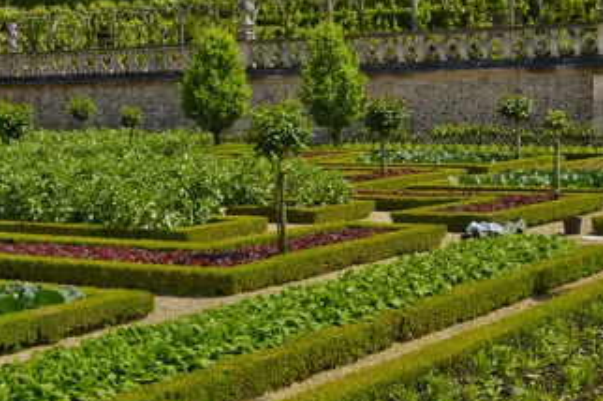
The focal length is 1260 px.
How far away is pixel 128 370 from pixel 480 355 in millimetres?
2354

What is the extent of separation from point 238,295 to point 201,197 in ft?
14.2

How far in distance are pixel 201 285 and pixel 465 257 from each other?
2.56m

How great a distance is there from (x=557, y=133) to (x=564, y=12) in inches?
632

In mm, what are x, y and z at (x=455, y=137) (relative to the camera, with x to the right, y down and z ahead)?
(3545, -1443, 29127)

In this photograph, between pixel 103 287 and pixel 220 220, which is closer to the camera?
pixel 103 287

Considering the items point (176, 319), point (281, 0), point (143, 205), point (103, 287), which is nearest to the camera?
point (176, 319)

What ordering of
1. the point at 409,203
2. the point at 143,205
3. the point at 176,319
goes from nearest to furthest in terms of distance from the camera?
the point at 176,319
the point at 143,205
the point at 409,203

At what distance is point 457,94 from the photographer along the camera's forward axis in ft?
98.0

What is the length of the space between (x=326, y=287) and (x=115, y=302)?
71.8 inches

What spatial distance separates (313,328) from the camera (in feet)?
31.7

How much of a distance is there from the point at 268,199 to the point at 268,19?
26.5 m

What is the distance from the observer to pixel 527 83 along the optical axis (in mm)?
28762

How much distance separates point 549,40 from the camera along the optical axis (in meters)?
28.6

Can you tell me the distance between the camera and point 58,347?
8695mm

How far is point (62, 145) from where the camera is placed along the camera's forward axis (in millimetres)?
22928

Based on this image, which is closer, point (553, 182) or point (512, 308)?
point (512, 308)

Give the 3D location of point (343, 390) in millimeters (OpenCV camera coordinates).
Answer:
(255, 1154, 7684)

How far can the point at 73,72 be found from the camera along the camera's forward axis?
36.6 metres

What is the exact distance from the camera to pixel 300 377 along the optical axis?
29.4 ft

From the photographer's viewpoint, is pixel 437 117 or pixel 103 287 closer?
pixel 103 287

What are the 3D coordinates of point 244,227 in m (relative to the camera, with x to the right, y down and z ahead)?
(-0.69, 0.33, 15.18)

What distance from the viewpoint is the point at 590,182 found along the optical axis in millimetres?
20176
